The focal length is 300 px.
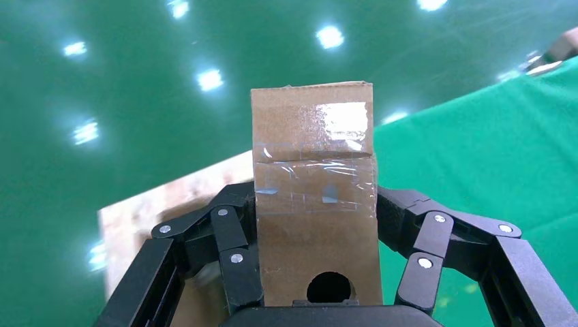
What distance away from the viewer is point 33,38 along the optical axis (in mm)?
780

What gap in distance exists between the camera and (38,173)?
66.7cm

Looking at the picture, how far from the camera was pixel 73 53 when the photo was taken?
0.760 m

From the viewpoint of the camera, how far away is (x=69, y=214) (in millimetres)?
635

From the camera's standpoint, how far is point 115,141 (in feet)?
2.230

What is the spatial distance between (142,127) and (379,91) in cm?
55.4

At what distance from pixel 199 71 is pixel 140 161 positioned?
0.256 metres

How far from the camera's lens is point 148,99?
70.8 cm

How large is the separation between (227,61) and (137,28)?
0.272 metres

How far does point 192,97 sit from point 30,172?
40.3 cm

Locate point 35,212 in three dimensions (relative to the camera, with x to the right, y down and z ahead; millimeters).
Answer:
(-553, 100, 640)

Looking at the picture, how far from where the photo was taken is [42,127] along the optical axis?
0.701 meters

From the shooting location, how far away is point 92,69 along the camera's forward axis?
0.743 m

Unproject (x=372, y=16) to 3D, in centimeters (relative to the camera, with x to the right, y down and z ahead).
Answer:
(20.9, -38.2, 74.4)

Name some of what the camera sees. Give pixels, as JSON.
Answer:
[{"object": "cardboard box", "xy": [313, 205]}]
